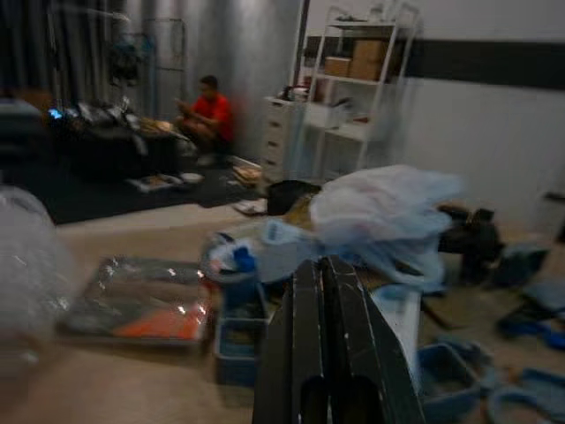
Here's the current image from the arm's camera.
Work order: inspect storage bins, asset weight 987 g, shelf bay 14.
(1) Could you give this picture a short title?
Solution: Cluttered Table in a Dim Workroom
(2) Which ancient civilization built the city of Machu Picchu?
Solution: Machu Picchu was built by the Inca civilization in the 15th century.
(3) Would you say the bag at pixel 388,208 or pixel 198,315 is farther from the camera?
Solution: the bag at pixel 388,208
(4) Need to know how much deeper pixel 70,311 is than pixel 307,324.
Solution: 25.2 cm
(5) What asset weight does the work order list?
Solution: 987 g
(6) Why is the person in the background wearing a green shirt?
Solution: The shirt is red, not green.
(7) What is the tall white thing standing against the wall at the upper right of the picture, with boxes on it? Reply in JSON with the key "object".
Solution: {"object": "shelving unit"}
